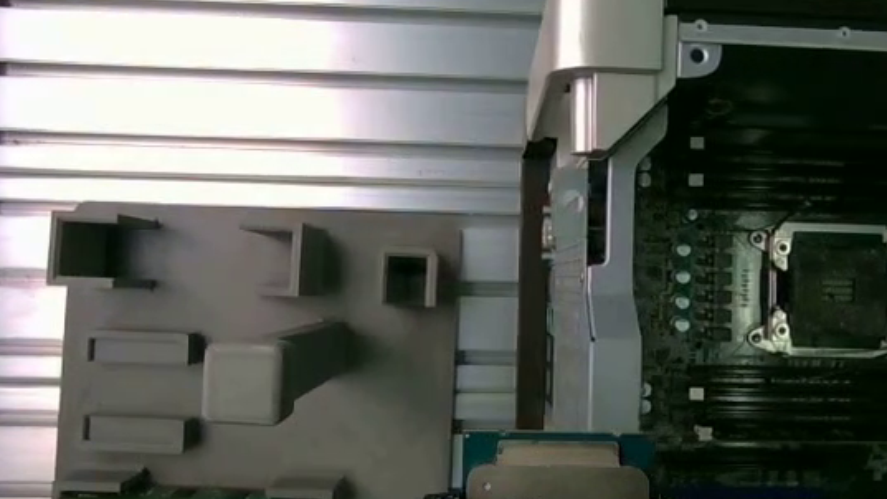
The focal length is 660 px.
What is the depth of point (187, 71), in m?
0.378
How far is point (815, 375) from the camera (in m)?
0.366
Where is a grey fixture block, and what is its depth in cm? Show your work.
Location: (256, 380)
Edges: (267, 337), (283, 418)
Apparent size = √((283 − 267)² + (418 − 337)²) = 83 px
True size ≈ 3.0 cm
Distance from the camera = focal length × true size / apparent size = 660 × 3.0 / 83 = 23.9 cm
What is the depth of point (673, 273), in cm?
36.5
